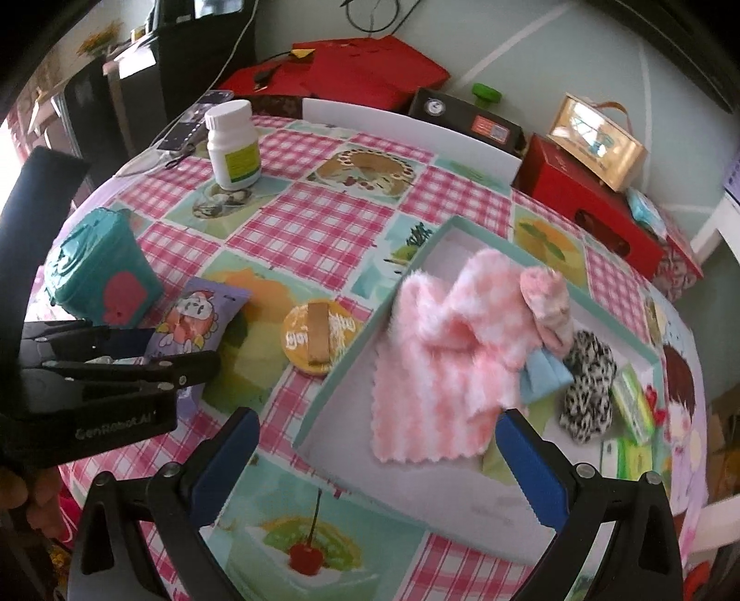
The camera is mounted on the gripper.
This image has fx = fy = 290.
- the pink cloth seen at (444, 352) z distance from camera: 17.1 cm
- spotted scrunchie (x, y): (587, 389)
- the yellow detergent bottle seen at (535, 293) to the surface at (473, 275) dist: no yellow detergent bottle in view
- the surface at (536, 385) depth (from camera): 15.1 cm
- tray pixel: (323, 407)
